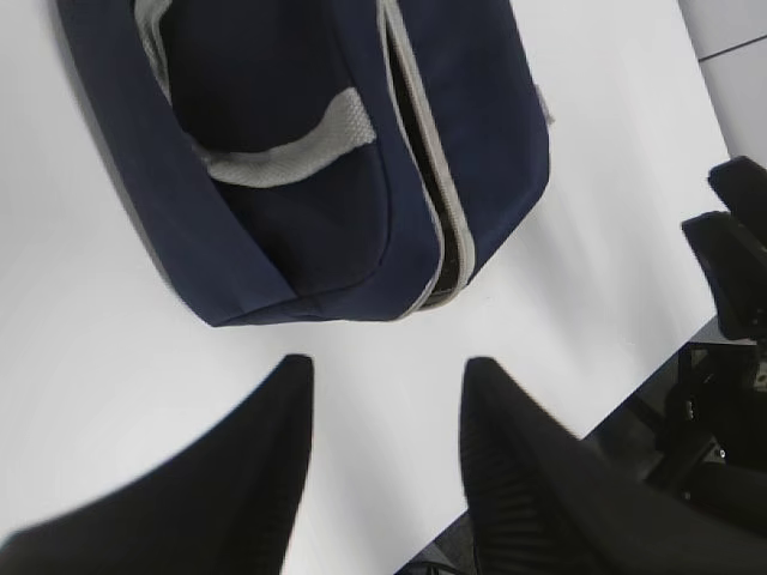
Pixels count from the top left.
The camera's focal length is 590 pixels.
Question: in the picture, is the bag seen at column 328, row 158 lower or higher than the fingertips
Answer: Higher.

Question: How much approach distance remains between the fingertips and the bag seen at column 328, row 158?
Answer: 99 millimeters.

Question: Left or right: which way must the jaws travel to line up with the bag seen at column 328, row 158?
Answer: Left.

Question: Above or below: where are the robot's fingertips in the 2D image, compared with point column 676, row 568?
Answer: Above.

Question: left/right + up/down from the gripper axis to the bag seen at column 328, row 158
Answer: Left 22 millimeters, then up 35 millimeters.

